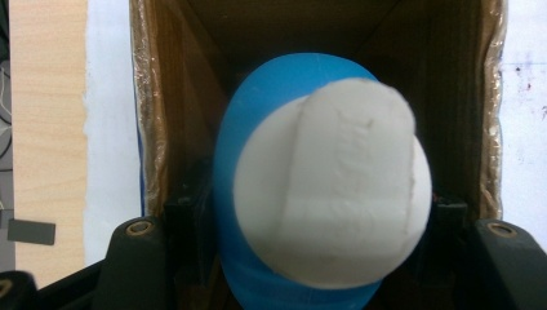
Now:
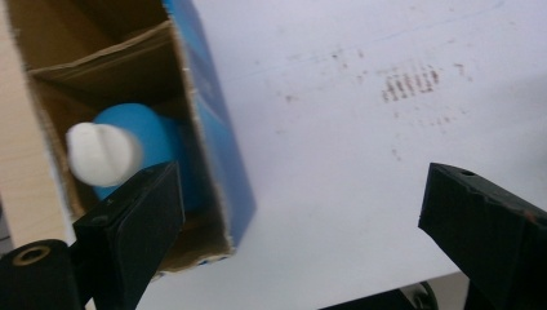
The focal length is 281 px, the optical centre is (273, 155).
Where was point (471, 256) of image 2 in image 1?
on the gripper
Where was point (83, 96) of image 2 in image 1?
[196, 22]
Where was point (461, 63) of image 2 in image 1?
out of view
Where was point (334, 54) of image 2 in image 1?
[518, 67]
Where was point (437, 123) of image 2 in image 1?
out of view
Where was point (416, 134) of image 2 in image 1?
out of view
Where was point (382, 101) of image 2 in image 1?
out of view
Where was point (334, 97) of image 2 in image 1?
[500, 127]
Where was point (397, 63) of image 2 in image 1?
out of view
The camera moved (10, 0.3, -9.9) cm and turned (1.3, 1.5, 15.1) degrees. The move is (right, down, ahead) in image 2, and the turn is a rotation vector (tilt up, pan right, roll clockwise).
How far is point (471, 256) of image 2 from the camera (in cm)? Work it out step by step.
Match in image 1: it moves with the camera, so can't triangulate
Depth ~ 7.5 cm
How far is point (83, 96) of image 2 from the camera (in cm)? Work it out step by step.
Match in image 1: (196, 22)
Lens distortion: small
Without the rotation = (196, 22) rotated by (-1.3, -1.5, -15.1) degrees = (158, 54)
Shift in x = 158 - 83 = 75 px
Pixels from centre = 158 - 273 = -115 px
Depth = (focal length * move right - pixels from centre * move ahead) / shift = (281 * 10 - (-115) * (-9.9)) / 75 = (2810 - 1138.5) / 75 = 1671.5 / 75 = 22.3 cm
